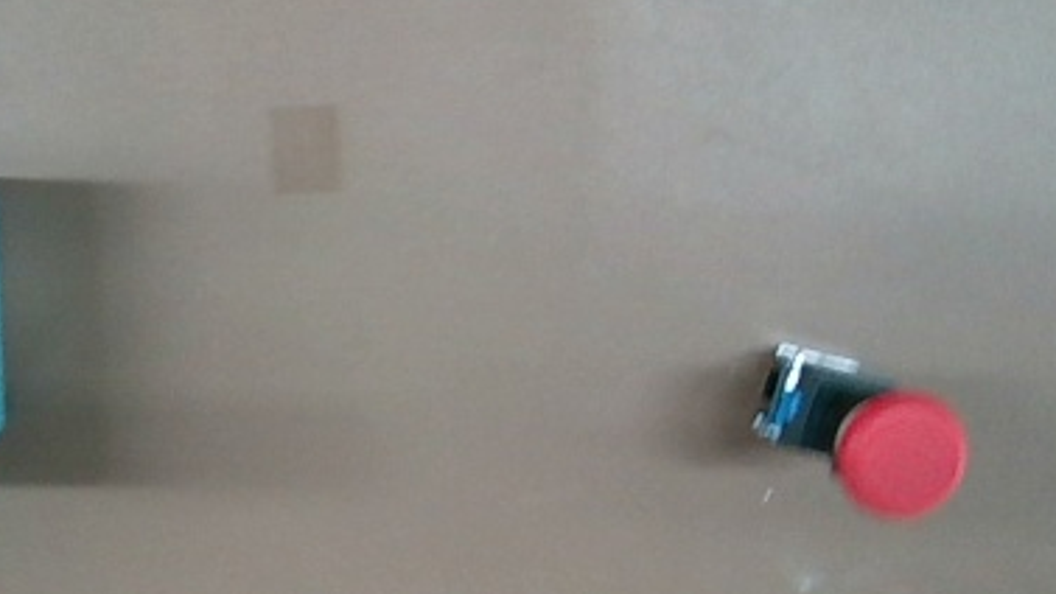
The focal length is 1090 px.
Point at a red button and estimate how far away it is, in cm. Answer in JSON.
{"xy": [903, 444], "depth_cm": 33.0}
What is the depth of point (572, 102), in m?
0.38
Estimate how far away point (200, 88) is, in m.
0.38
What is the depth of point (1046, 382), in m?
0.40
